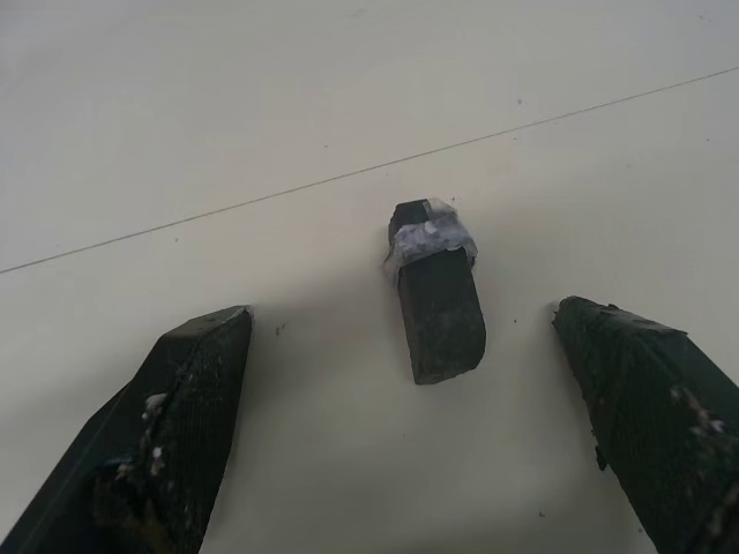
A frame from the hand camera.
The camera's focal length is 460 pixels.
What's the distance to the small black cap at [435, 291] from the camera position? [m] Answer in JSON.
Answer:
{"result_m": 0.091}
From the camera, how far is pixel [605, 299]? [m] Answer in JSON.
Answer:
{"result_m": 0.107}
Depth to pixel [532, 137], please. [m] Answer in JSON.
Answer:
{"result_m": 0.133}
